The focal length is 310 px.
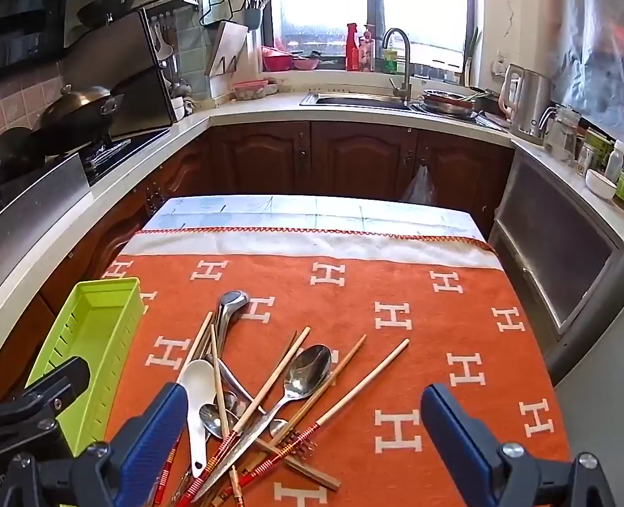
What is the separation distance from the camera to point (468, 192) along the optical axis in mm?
1038

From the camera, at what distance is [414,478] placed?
20.6 cm

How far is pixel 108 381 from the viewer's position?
0.254 metres

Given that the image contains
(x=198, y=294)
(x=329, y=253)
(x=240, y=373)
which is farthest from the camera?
(x=329, y=253)

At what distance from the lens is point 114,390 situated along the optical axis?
265mm

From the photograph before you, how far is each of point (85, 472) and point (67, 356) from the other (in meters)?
0.369

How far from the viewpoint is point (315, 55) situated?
1283 mm

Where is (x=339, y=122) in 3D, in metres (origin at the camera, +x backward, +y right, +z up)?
(-0.952, 0.093, 0.441)

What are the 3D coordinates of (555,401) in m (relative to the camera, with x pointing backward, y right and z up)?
(-0.248, 0.300, -0.163)

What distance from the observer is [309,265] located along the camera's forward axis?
1.444 feet

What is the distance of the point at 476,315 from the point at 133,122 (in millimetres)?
1133

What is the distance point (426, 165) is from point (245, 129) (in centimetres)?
63.6

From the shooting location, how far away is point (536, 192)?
0.767 metres

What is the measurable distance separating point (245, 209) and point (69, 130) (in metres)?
0.540

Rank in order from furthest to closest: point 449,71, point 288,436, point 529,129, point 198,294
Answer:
1. point 449,71
2. point 529,129
3. point 198,294
4. point 288,436

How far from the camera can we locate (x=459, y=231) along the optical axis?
1.767ft

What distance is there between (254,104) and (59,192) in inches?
33.43

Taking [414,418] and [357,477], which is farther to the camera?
[414,418]

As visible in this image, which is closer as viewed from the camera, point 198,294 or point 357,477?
point 357,477

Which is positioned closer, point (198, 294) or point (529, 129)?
point (198, 294)

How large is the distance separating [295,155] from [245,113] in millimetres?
228

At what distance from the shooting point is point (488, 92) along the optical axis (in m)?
1.095

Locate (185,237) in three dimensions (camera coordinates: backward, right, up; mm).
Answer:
(-506, -222, 34)
